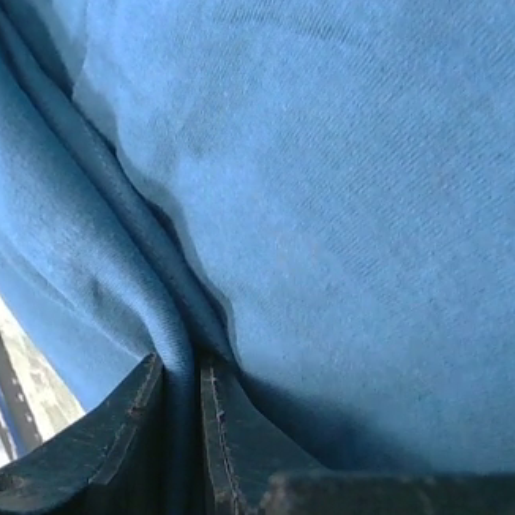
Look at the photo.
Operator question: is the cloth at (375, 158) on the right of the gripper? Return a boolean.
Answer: True
